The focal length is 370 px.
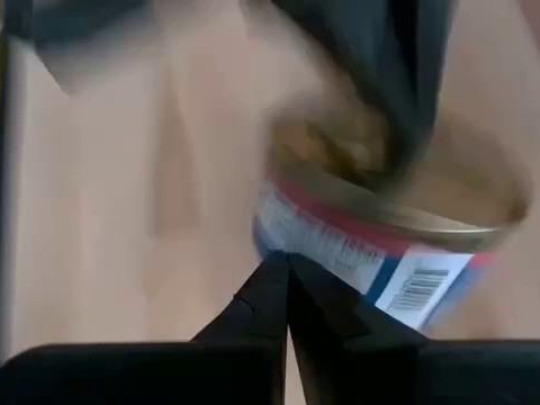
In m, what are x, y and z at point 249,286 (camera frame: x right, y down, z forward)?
(-0.005, 0.018, 0.080)

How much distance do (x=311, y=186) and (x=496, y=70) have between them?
13.2 cm

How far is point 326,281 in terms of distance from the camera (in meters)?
0.083

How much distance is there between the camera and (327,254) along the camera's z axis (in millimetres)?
109

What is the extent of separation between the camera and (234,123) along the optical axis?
20.3 centimetres

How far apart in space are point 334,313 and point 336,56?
0.080m

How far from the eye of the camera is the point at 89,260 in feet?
0.664

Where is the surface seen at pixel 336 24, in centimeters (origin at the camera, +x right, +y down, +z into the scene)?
(1.9, -5.2, 10.8)

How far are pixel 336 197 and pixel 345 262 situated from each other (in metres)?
0.019

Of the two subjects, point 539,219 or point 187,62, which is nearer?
point 539,219

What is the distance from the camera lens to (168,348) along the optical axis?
0.036 meters

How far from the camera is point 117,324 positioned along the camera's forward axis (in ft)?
0.619

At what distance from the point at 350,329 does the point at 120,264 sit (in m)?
0.165

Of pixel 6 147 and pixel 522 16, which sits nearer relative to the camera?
pixel 522 16

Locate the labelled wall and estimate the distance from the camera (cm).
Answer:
(385, 264), 10.5 cm

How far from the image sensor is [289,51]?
20.6 cm

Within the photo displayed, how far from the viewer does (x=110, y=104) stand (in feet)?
0.748

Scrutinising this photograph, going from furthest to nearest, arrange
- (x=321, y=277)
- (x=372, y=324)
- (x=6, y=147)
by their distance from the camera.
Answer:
(x=6, y=147) > (x=321, y=277) > (x=372, y=324)
